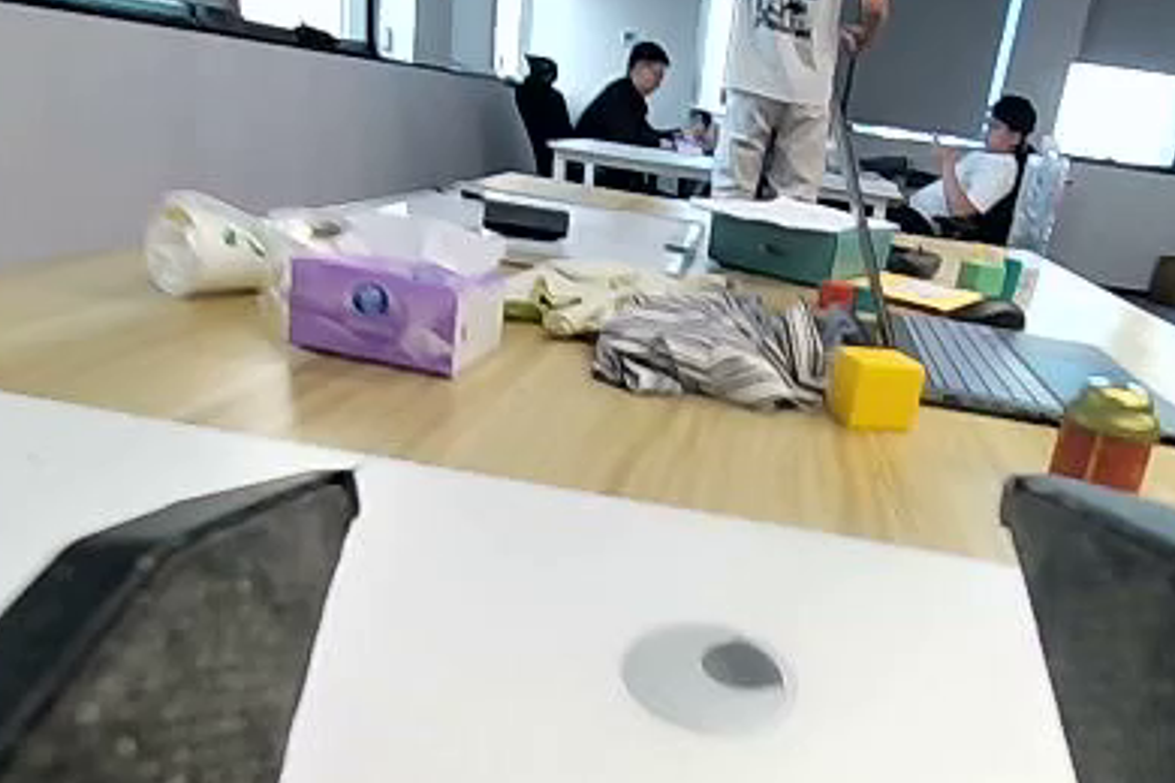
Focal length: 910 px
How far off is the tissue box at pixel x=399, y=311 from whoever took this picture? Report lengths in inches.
23.5 in
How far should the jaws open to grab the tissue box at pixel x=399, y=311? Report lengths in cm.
6.8 cm
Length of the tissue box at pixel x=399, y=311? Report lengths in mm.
142 mm
